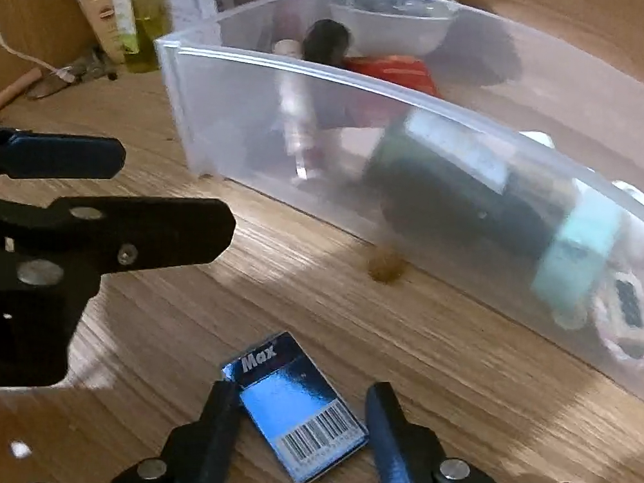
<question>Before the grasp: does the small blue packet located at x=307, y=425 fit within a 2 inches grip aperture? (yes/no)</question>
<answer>yes</answer>
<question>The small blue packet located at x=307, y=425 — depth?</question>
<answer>approximately 4.7 inches</answer>
